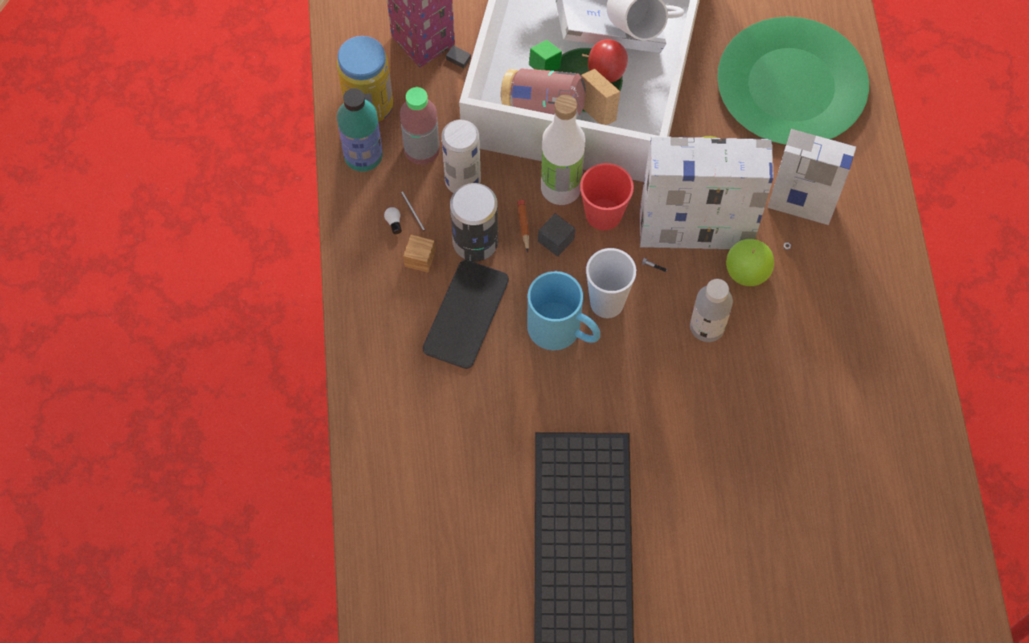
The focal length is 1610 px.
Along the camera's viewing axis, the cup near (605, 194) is 8 feet out.
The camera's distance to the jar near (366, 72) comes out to 8 feet.
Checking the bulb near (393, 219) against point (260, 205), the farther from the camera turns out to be point (260, 205).
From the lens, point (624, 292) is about 7 feet away.
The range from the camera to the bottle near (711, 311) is 7 feet.
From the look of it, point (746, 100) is 8 feet from the camera.
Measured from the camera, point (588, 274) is 7 feet away.
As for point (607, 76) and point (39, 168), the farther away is point (39, 168).
